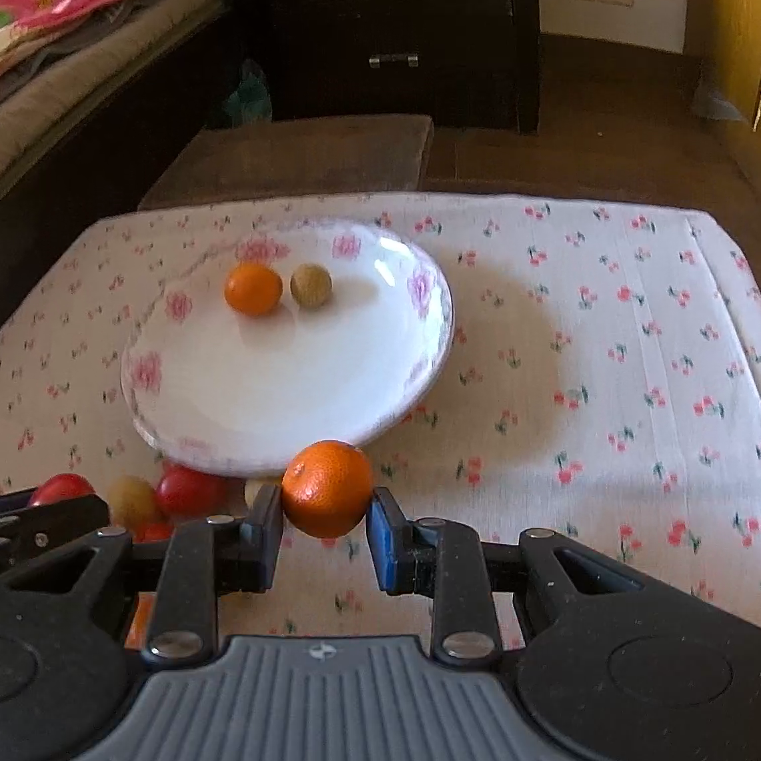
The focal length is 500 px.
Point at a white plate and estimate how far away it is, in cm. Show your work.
Position in the image: (229, 392)
Opposite edges: (125, 396), (450, 293)
Size in pixels = √((450 - 125)² + (396 - 293)²) = 341 px
Real size ≈ 18.3 cm
Depth = focal length · real size / size in pixels = 500 · 18.3 / 341 = 26.8 cm
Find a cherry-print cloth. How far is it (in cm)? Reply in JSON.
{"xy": [615, 401], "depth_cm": 22.7}
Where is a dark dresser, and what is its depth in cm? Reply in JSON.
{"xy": [363, 16], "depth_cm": 72.9}
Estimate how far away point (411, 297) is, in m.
0.28
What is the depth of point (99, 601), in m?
0.07
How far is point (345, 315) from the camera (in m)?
0.30
